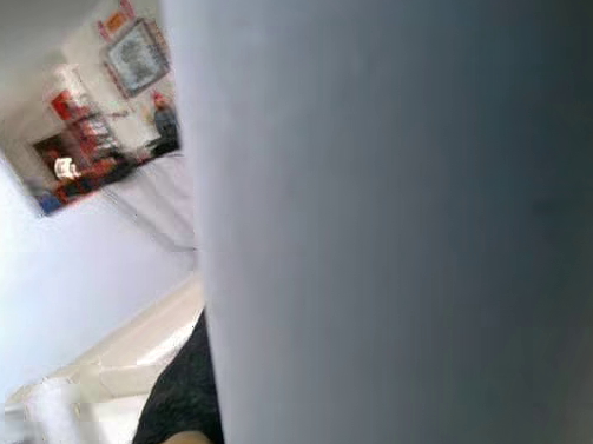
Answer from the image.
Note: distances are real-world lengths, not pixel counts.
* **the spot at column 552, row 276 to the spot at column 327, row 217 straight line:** 26 mm.
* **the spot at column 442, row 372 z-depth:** 56 mm.
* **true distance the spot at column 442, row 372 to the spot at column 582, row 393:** 20 mm.
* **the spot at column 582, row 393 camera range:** 60 mm.
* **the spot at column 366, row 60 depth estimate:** 48 mm.
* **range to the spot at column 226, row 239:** 62 mm.
